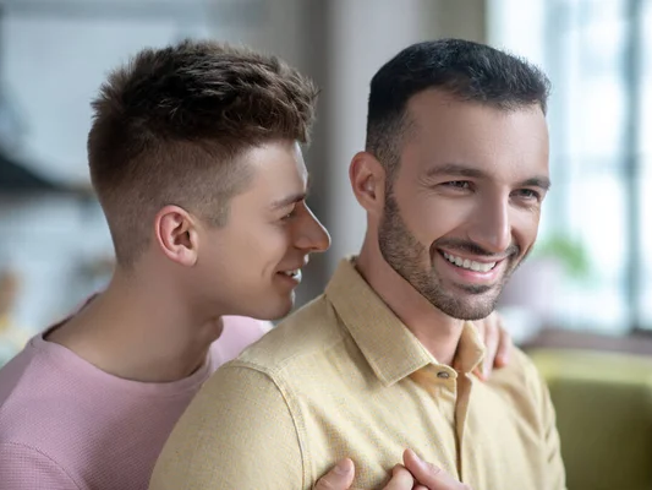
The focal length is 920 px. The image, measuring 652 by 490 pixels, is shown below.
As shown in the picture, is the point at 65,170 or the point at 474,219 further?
the point at 65,170

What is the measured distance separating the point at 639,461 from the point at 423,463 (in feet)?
5.19

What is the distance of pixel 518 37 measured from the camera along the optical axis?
17.2 feet

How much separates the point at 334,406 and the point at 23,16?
5.87 meters

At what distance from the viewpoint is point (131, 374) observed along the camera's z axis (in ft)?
4.67

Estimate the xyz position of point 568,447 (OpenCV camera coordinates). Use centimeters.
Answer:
(68, 57, 259)

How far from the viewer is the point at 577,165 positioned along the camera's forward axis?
4.80 metres

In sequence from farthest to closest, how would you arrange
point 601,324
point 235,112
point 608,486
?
1. point 601,324
2. point 608,486
3. point 235,112

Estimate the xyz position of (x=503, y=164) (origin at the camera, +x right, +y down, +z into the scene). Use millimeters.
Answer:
(216, -98, 1122)

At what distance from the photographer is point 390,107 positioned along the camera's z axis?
3.96ft

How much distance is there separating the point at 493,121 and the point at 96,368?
27.3 inches

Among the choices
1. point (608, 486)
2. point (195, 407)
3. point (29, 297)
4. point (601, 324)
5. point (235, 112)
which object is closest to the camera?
point (195, 407)

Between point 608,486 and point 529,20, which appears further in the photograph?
point 529,20

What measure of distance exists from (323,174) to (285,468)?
5255 millimetres

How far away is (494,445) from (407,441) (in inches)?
7.7

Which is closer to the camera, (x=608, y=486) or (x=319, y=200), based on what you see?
(x=608, y=486)

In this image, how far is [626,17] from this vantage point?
4.48m

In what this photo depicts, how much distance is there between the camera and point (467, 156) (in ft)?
3.69

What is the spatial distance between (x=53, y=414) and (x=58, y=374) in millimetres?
76

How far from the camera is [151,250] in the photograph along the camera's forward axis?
143 centimetres

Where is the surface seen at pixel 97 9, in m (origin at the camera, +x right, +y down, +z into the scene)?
(-1.60, -1.65, 6.44)

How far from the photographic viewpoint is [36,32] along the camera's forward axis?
634cm

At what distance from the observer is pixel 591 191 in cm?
471
